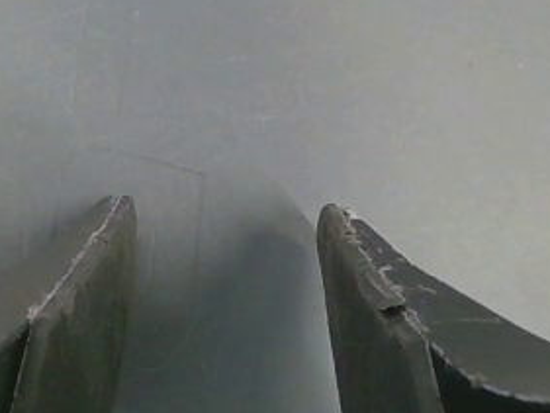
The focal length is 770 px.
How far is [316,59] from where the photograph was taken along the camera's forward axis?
171 millimetres

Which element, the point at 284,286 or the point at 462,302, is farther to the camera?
the point at 284,286

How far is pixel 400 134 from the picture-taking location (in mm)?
172

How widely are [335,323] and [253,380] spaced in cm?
2.4

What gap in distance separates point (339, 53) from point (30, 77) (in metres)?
0.069

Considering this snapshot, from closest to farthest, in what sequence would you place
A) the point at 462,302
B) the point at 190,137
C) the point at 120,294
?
1. the point at 462,302
2. the point at 120,294
3. the point at 190,137

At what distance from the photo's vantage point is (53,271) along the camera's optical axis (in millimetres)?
105

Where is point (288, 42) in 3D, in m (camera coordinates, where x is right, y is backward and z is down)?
(0.003, -0.171, -0.037)

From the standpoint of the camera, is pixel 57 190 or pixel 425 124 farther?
pixel 425 124

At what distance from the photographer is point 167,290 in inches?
5.97

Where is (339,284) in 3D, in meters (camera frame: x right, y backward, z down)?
(0.011, -0.134, 0.013)

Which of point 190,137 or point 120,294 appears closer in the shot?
point 120,294

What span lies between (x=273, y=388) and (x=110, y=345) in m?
0.039

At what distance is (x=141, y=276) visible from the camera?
0.151 metres

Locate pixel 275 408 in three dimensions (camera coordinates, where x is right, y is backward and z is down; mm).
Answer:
(0, -153, 39)

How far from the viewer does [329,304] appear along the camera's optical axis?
147 mm

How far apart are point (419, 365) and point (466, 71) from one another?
0.375 feet

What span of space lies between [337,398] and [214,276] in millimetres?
34

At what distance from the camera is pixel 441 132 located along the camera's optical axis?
175 millimetres

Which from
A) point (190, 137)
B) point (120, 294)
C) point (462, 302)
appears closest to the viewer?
point (462, 302)

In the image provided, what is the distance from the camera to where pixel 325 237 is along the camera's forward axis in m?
0.147

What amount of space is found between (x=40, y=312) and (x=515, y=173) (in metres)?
0.121

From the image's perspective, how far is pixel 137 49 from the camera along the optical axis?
16.1cm
